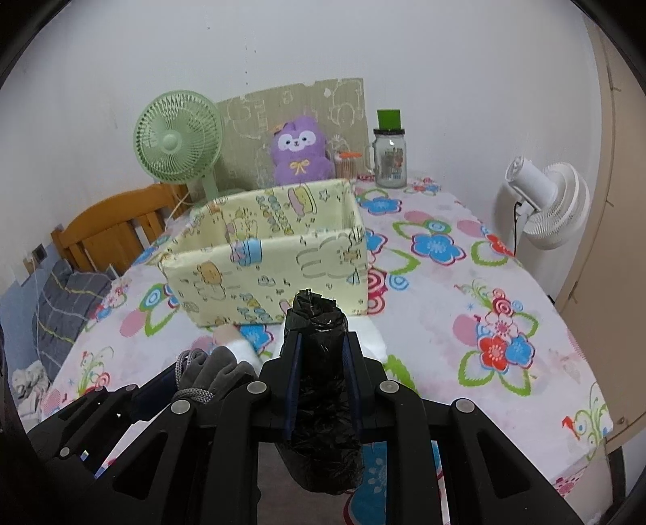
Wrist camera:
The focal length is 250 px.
the crinkled black plastic roll @ (319, 387) observed depth: 5 inches.
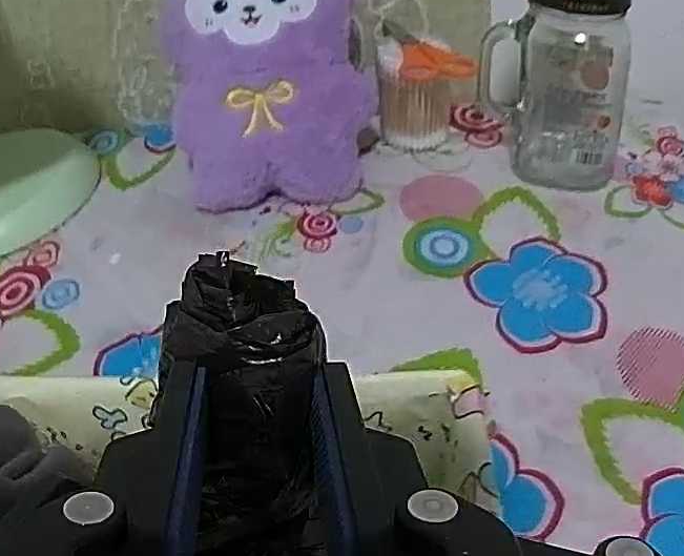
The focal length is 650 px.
the black plastic-wrapped roll @ (251, 447) observed depth: 5 inches.
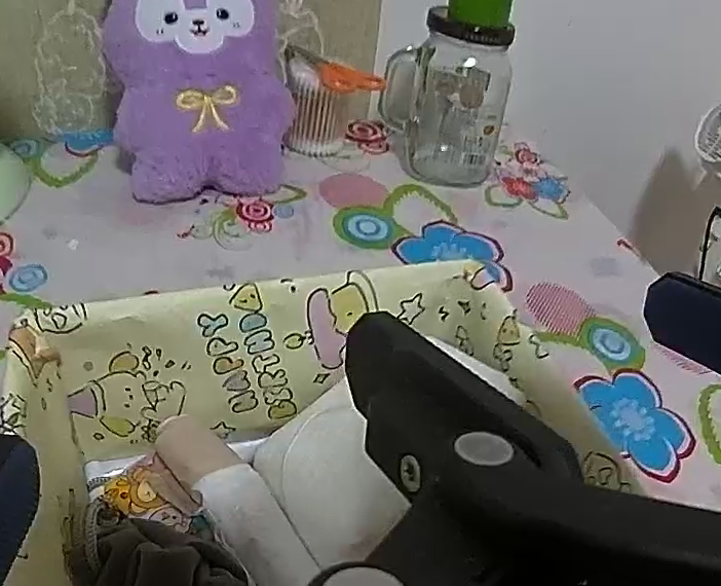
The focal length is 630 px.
the rolled beige-and-white sock @ (219, 472) observed depth: 9 inches.
